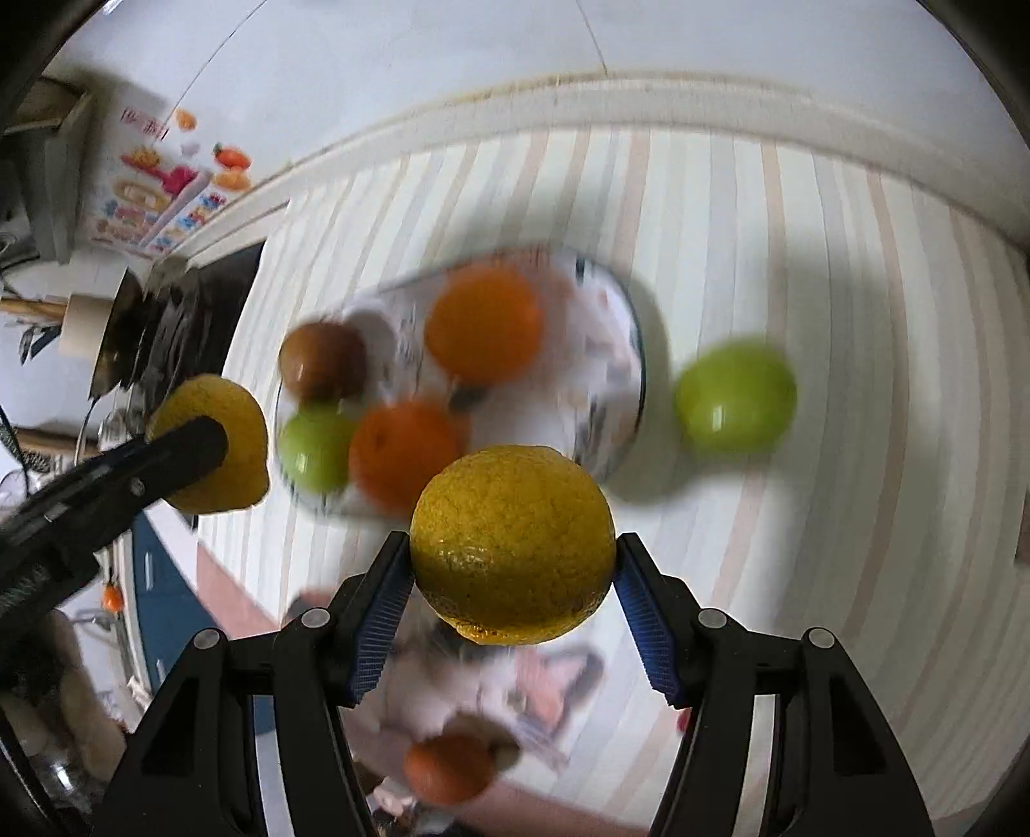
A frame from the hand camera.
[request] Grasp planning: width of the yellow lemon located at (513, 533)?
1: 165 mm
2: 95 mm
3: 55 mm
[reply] 3
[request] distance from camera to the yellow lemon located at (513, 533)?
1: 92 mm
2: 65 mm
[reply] 1
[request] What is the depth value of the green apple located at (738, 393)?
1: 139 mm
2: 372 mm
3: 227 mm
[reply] 1
